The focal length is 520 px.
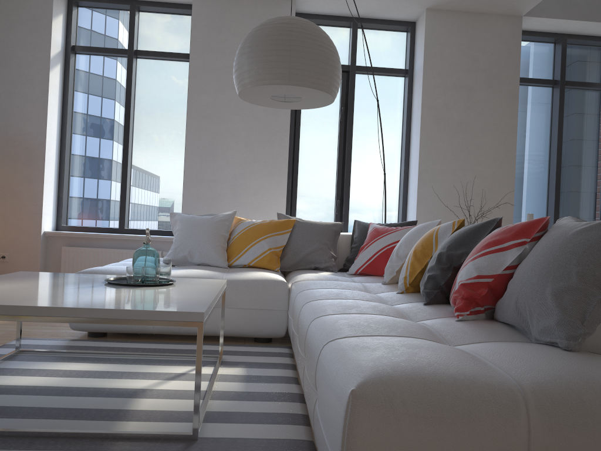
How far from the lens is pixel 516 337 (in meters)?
1.70

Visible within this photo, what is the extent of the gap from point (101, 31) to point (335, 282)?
13.3ft

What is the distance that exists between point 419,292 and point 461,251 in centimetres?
49

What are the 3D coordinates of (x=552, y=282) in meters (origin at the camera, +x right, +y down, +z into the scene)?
(0.76, 0.17, 1.58)

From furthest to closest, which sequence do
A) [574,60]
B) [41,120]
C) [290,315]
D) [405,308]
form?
[574,60] → [41,120] → [290,315] → [405,308]

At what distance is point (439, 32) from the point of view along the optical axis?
5205 mm

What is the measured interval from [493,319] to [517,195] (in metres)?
4.18

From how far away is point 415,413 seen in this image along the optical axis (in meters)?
1.12

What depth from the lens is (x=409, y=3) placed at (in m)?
5.11

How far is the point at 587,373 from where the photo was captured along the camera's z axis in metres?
1.25

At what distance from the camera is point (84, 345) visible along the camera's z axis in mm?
2994

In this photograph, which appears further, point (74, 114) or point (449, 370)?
point (74, 114)

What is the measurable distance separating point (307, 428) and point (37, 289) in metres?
1.22

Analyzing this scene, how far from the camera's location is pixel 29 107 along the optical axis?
4.92 metres

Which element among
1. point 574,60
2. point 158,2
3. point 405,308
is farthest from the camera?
point 574,60

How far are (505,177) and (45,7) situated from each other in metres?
4.77

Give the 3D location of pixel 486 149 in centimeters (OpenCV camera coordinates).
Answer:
(187, -76, 524)

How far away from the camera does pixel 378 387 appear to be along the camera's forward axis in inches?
44.9

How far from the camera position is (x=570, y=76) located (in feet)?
19.0

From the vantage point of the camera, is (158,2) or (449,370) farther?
(158,2)

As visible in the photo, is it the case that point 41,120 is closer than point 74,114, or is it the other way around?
point 41,120

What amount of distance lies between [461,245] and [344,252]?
187 centimetres

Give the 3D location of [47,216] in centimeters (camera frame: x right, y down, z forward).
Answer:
(-245, -9, 504)
